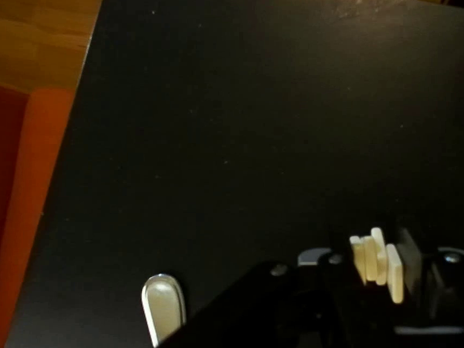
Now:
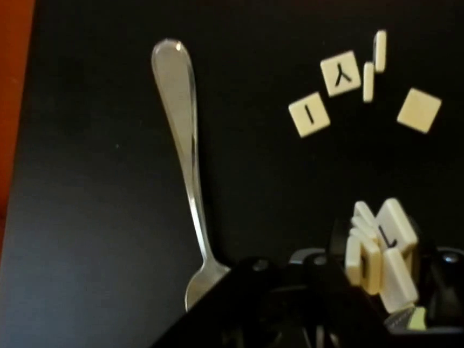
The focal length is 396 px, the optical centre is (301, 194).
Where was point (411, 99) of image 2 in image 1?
hidden
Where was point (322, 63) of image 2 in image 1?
hidden
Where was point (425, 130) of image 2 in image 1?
out of view
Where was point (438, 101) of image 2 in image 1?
hidden
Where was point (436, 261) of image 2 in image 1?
on the gripper
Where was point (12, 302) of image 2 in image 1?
out of view
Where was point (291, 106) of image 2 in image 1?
hidden
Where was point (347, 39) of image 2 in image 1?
hidden
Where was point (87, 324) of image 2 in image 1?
out of view
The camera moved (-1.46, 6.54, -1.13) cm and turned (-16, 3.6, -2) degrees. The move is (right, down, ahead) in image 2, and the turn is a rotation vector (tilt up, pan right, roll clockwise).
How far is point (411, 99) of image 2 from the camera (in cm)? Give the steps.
In image 1: hidden, so can't triangulate
Estimated depth ≈ 22.1 cm
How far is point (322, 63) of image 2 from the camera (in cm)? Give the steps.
In image 1: hidden, so can't triangulate
Estimated depth ≈ 21.8 cm
